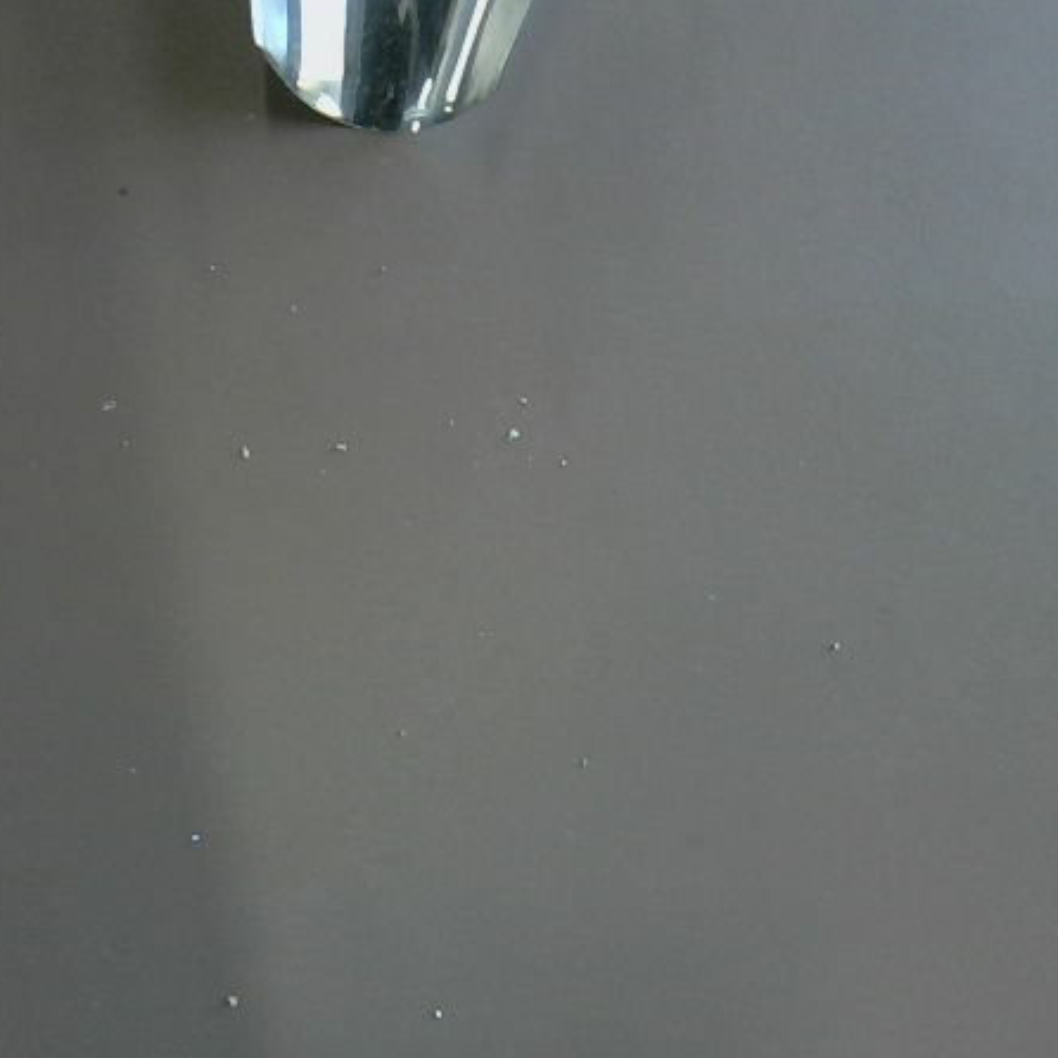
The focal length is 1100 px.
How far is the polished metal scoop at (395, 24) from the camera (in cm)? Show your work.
Actual size ≈ 7.2 cm
Edges: (255, 24), (520, 24)
Size in pixels = 520 - 255 = 265 px
Depth = focal length · actual size / size in pixels = 1100 · 7.2 / 265 = 29.9 cm
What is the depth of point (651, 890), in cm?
35.5
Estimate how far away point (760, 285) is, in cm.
33.1
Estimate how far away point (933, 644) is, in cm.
34.8
